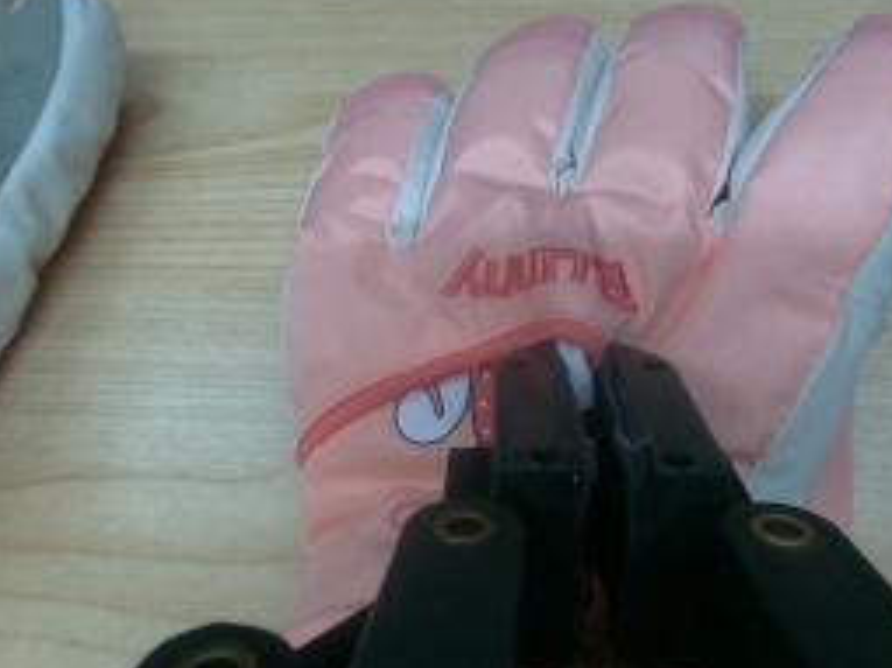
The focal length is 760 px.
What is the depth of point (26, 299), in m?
0.156
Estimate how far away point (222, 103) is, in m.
0.187
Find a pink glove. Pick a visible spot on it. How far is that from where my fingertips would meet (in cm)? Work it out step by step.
Where the fingertips would meet: at (562, 421), depth ~ 11.2 cm
Pink glove: at (571, 208), depth ~ 12.5 cm
Ahead = object depth - fingertip depth = 12.5 - 11.2 = 1.3 cm
Right of the fingertips ~ 0.3 cm
Down from the fingertips ~ -3.4 cm
Total distance = sqrt(ahead**2 + right**2 + down**2) = sqrt(1.3**2 + 0.3**2 + (-3.4)**2) = 3.7 cm
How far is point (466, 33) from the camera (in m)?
0.193
